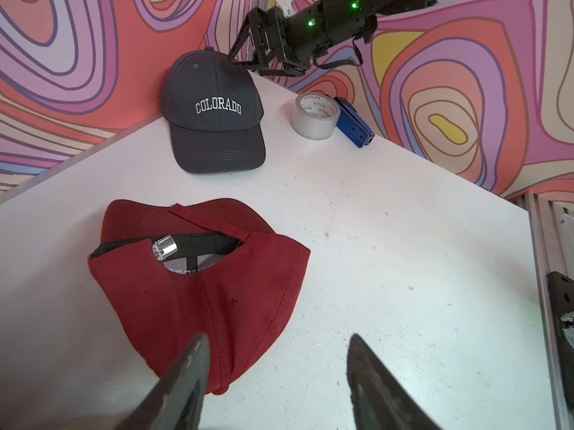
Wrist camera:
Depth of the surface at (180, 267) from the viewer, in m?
roughly 0.271 meters
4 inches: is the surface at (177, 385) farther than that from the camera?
no
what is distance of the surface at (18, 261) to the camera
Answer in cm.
roughly 26.7 centimeters
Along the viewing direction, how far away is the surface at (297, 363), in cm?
roughly 27.0 centimeters
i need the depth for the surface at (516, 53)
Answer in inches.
roughly 17.3 inches
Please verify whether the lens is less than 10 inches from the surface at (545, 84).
no
